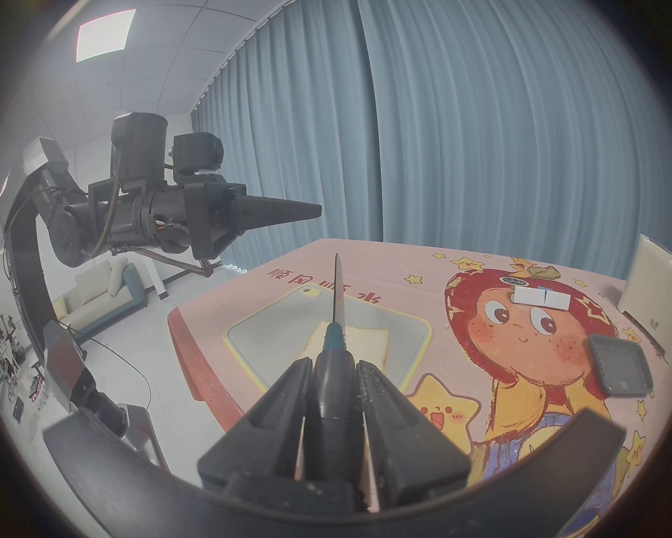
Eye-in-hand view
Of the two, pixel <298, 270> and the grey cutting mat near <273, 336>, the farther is pixel <298, 270>.
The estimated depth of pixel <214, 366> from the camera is 19 cm.
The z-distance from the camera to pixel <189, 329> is 27 cm.
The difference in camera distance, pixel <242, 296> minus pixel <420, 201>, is -52 cm.
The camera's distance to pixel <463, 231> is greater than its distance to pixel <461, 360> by 66 cm.
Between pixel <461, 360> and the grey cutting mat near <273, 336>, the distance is 24 cm.
